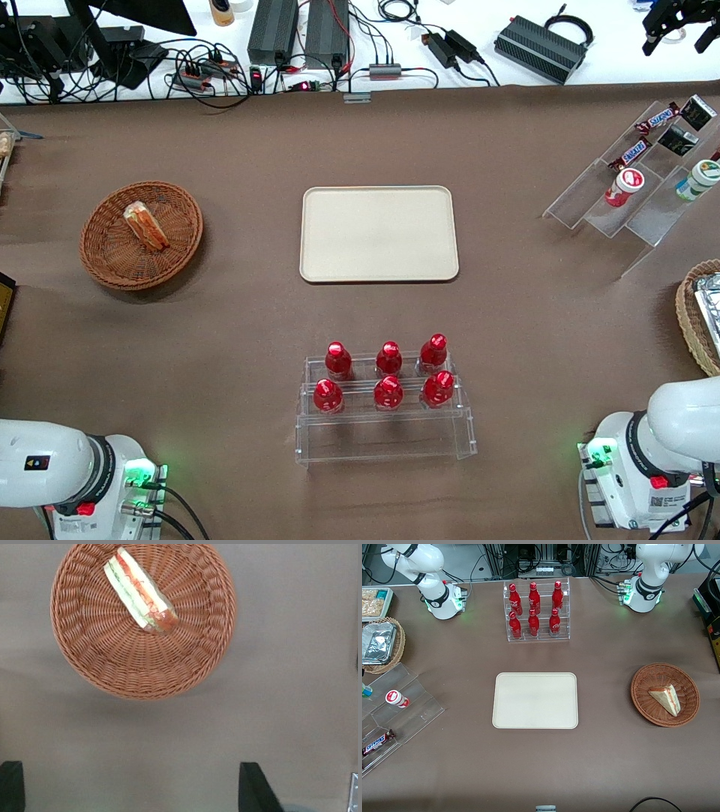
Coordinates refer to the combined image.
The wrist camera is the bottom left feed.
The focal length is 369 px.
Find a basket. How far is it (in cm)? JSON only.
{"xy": [83, 646], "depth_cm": 62.4}
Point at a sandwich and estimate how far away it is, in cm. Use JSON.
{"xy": [141, 591], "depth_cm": 52.3}
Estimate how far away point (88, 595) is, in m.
0.616
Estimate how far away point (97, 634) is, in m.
0.631
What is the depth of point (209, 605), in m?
0.612
